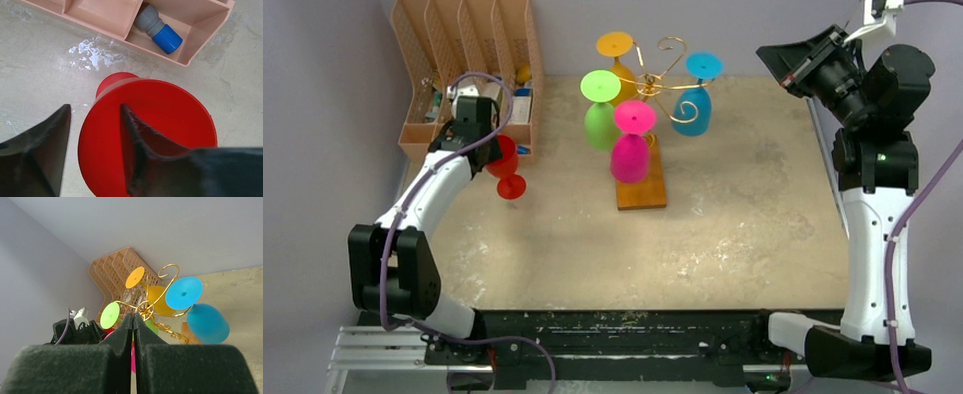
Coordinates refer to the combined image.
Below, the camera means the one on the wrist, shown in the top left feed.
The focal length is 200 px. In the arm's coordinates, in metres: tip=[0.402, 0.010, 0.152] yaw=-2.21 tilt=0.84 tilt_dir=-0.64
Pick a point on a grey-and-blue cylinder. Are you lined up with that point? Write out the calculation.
Grey-and-blue cylinder: at (158, 29)
Spot straight below the gripper: (95, 108)
Offset right in the picture ≈ 0.074 m
Offset up in the picture ≈ 0.082 m
Picture right, in the arm's axes = (cos(yaw), sin(yaw)) = (cos(-2.21), sin(-2.21)) = (-0.597, -0.803)
Picture up, in the arm's axes = (-sin(yaw), cos(yaw)) = (0.803, -0.597)
Move = offset right * picture right + offset up * picture up = 0.074 * (-0.597, -0.803) + 0.082 * (0.803, -0.597) = (0.022, -0.108) m
New position = tip + move = (0.402, 0.010) + (0.022, -0.108) = (0.424, -0.098) m
Length of the move = sqrt(0.022^2 + (-0.108)^2) = 0.110 m
Lined up (within 0.02 m)? 0.110 >= 0.02, so no
